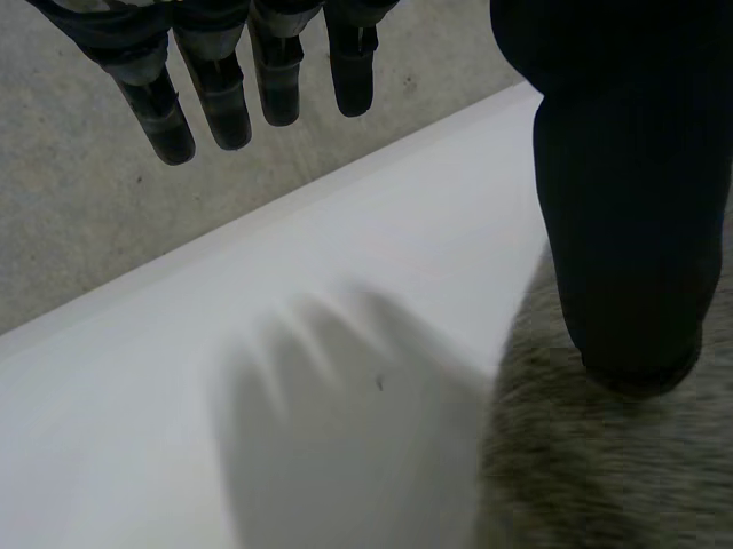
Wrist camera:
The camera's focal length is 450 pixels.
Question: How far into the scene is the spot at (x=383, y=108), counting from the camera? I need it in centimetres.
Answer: 69 cm

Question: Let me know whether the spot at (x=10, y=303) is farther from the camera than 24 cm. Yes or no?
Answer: yes

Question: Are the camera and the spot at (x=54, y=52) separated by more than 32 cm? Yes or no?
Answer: yes

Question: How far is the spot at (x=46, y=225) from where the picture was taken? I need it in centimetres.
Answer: 55 cm

